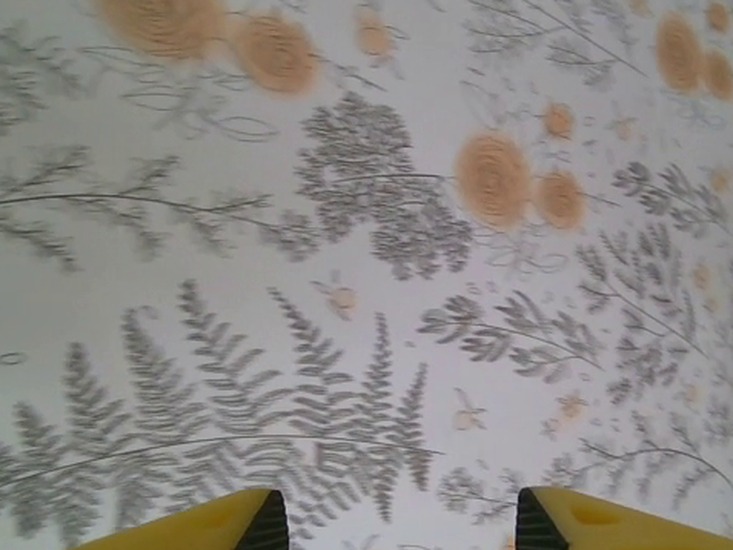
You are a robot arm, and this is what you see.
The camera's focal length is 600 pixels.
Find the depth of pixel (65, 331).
0.177m
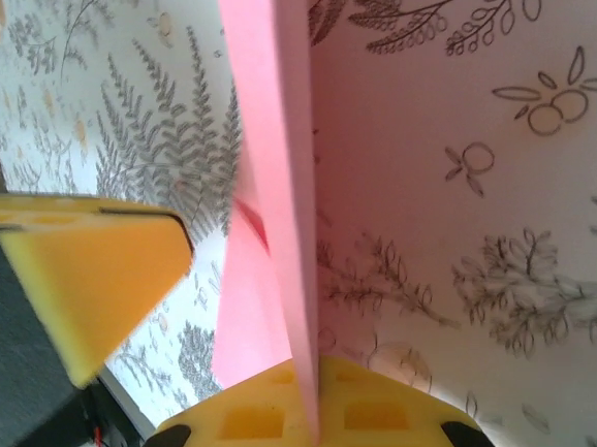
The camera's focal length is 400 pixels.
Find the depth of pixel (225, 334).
0.165m
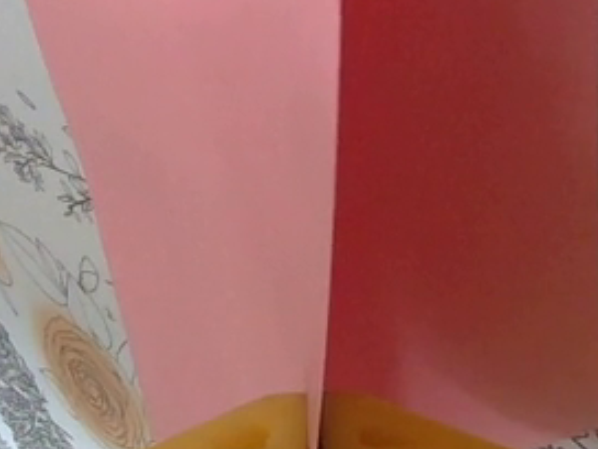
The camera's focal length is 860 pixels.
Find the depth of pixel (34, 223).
0.183m
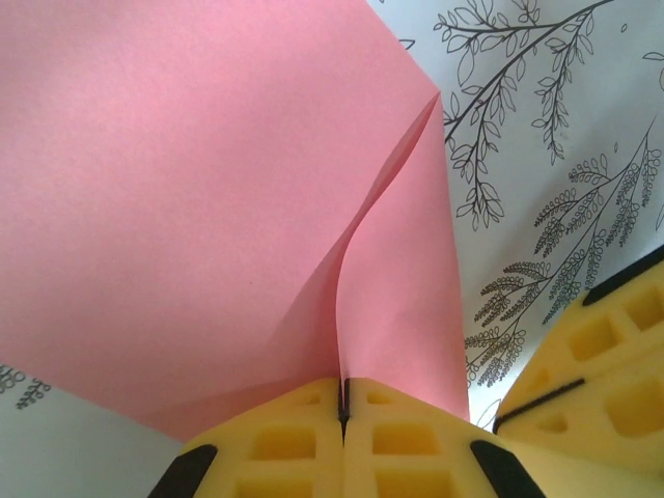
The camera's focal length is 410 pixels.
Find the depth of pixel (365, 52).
0.088m
